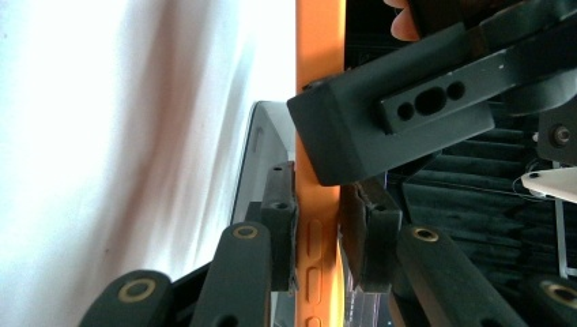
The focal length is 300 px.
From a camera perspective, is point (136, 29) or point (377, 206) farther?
point (136, 29)

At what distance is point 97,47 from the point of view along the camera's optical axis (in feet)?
0.273

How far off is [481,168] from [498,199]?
224 mm

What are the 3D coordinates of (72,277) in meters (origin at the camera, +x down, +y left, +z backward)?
(0.033, 0.062, -0.084)

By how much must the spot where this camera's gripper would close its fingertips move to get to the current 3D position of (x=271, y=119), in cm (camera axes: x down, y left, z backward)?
(-4.7, 2.4, -15.7)

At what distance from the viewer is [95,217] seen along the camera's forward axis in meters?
0.090

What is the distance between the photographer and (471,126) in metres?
0.060

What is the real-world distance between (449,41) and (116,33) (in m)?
0.091

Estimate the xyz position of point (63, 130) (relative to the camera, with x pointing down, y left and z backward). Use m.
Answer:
(-0.009, 0.058, -0.076)

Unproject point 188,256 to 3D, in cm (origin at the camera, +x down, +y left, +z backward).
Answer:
(4.8, 5.1, -15.0)

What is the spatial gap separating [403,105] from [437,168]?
7.059 feet

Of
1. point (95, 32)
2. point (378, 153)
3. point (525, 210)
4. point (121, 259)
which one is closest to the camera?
point (378, 153)

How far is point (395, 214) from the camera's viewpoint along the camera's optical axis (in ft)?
0.210

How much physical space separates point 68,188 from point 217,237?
0.112 meters

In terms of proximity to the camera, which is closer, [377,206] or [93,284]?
[377,206]

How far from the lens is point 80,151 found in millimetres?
82

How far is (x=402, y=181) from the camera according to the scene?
1727 mm

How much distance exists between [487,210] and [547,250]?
397mm

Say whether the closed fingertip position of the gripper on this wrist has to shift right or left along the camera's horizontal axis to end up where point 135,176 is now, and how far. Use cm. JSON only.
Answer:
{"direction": "left", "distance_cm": 6.3}

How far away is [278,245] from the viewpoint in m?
0.069

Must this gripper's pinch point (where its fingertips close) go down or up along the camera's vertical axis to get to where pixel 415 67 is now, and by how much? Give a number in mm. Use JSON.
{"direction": "up", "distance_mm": 25}

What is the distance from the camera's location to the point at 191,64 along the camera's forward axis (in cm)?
13.2

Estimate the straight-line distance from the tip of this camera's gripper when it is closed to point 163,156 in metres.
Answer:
0.061

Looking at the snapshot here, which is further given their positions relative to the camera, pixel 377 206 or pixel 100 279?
pixel 100 279

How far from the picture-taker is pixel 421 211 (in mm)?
1946

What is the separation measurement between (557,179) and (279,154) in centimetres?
22.8

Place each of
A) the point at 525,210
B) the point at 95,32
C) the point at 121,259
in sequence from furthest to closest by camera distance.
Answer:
1. the point at 525,210
2. the point at 121,259
3. the point at 95,32
